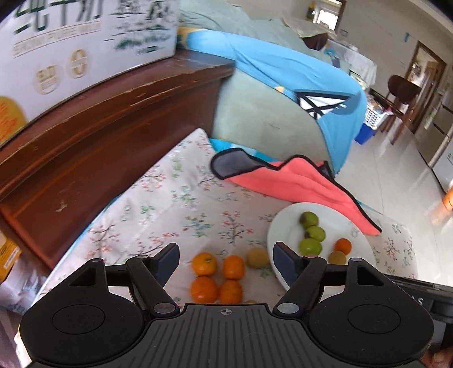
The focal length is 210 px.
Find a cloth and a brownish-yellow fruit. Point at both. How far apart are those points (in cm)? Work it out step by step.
Cloth: at (296, 179), depth ≈ 36.9 cm
Brownish-yellow fruit: at (257, 258), depth ≈ 25.8 cm
Gap across the image ≈ 14.0 cm
Depth gap = 36.9 - 25.8 = 11.1 cm
Total distance = sqrt(gap across the image^2 + depth gap^2) = sqrt(14.0^2 + 11.1^2) = 17.9 cm
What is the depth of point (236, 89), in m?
0.420
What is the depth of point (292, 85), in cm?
35.9
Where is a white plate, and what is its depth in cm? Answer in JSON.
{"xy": [285, 229], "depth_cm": 31.4}
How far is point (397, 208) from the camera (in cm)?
103.4
